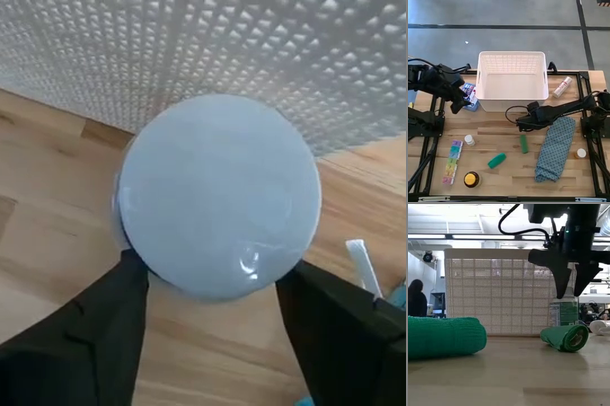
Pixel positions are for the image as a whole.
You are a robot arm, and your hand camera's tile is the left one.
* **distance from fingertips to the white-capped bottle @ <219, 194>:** 27 millimeters
